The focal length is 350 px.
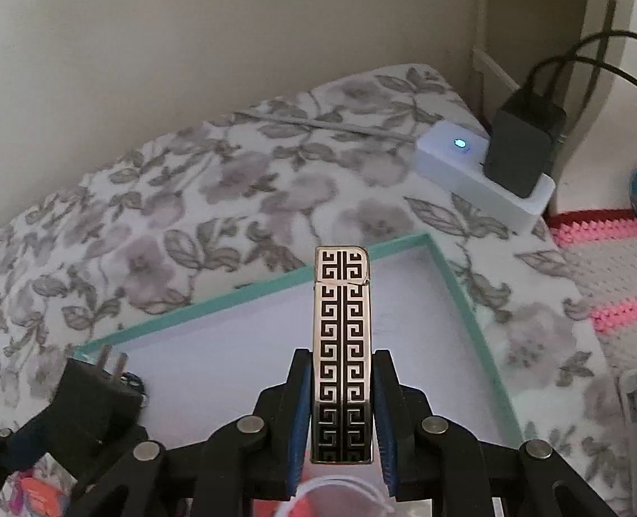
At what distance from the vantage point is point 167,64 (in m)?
0.358

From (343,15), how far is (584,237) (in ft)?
1.195

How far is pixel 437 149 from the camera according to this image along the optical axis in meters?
0.254

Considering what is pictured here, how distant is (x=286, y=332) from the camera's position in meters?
0.229

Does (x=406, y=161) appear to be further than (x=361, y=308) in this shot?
Yes

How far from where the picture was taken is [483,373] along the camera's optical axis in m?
0.179

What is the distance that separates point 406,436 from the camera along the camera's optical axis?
7.0 centimetres

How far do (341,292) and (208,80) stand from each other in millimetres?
392

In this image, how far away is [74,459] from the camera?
107 mm

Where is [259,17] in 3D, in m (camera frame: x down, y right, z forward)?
(-0.290, -0.075, 0.336)

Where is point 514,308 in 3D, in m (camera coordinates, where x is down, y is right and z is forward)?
(0.034, 0.133, 0.206)

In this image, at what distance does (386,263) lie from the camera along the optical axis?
231 mm

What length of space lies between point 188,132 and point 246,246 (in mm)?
213

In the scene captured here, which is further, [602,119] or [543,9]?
[543,9]

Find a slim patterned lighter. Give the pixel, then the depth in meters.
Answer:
(340, 355), 0.109 meters

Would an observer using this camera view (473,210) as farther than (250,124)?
No

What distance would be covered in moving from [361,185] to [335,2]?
0.256 m

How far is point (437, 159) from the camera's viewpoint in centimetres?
25.2
